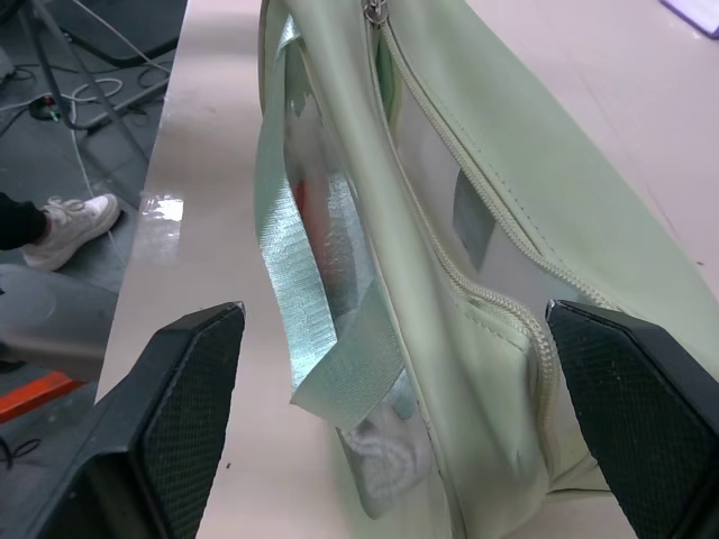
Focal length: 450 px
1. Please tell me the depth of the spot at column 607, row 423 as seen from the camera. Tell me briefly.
The camera is 79 mm from the spot at column 607, row 423.
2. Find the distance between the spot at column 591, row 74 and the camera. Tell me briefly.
Looks like 412 mm.
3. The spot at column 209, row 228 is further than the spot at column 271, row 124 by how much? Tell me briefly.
The spot at column 209, row 228 sits 108 mm further back.
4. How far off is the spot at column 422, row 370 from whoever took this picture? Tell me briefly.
Depth: 87 mm.
